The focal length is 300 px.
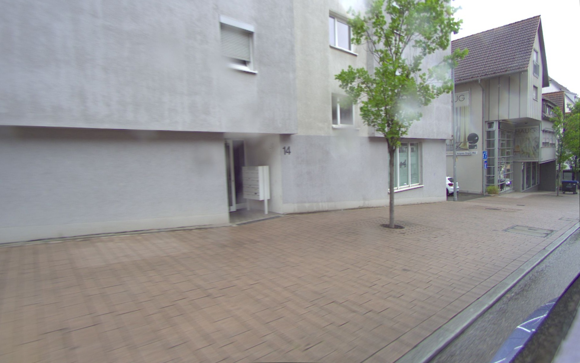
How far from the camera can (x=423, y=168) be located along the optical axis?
50.4 ft

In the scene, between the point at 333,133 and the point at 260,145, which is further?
the point at 333,133

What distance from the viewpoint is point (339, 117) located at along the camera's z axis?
36.2 feet

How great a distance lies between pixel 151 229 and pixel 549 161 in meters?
41.9

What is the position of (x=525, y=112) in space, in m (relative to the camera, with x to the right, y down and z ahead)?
(18.02, -4.70, 22.53)

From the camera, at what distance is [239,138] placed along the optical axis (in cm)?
1022

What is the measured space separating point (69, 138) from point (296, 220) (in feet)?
17.7

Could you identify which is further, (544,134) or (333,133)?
(544,134)

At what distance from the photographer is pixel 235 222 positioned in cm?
809

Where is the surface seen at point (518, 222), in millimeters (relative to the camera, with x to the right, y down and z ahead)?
(7465, 1377, 9627)

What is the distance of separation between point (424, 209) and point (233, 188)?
300 inches

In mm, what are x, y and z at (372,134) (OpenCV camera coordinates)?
(3438, -1663, 11890)

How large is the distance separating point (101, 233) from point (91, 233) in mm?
174

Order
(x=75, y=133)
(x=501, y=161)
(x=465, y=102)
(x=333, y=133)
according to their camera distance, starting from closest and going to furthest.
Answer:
(x=75, y=133) → (x=333, y=133) → (x=465, y=102) → (x=501, y=161)

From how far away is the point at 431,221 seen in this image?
8978 millimetres

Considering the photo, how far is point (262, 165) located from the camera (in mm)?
9135

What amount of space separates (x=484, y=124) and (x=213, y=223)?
24.7 m

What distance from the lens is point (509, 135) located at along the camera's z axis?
2561cm

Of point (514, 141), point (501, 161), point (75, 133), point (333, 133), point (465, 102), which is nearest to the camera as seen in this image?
point (75, 133)

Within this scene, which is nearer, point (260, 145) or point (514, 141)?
point (260, 145)

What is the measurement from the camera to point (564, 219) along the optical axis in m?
10.9

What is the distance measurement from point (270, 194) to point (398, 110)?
14.3 feet

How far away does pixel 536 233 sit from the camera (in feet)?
25.6
